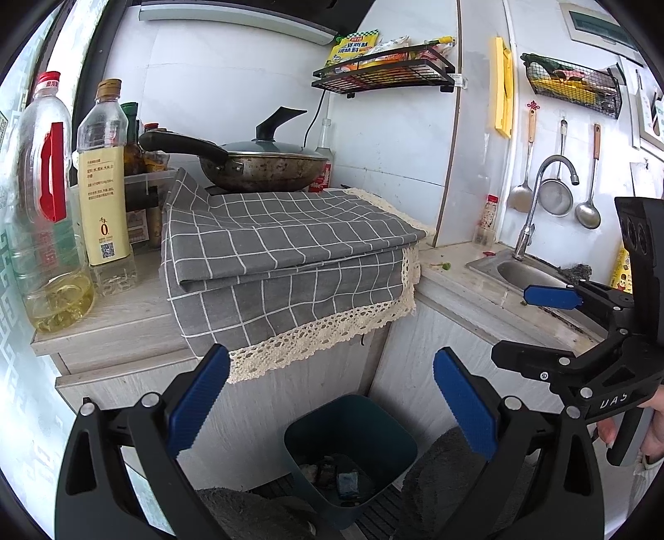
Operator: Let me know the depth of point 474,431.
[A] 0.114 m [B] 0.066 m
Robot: [B]
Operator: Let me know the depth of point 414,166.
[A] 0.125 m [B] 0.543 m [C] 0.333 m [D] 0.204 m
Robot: [B]
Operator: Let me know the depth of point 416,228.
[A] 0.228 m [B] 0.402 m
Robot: [B]
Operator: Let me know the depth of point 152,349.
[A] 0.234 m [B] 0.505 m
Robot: [A]
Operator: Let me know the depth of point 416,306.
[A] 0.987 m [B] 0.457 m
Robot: [B]
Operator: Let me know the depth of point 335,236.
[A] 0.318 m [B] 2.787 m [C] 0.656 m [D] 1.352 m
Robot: [A]
